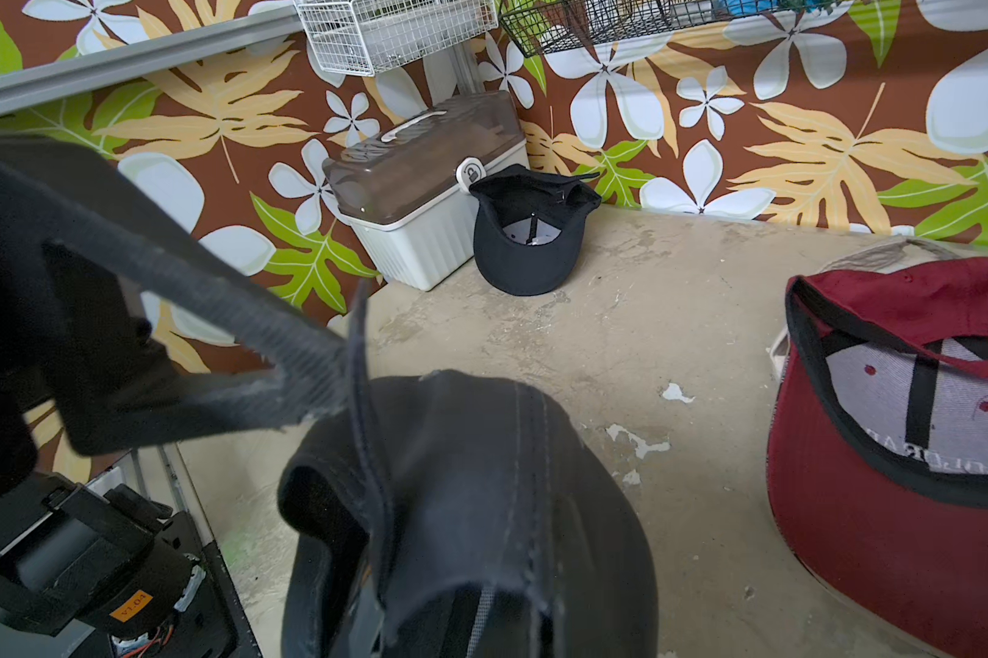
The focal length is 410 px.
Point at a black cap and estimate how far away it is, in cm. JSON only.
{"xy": [532, 207], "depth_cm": 74.9}
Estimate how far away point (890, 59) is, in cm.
45.9
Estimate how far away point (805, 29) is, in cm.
49.0
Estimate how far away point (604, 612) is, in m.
0.065
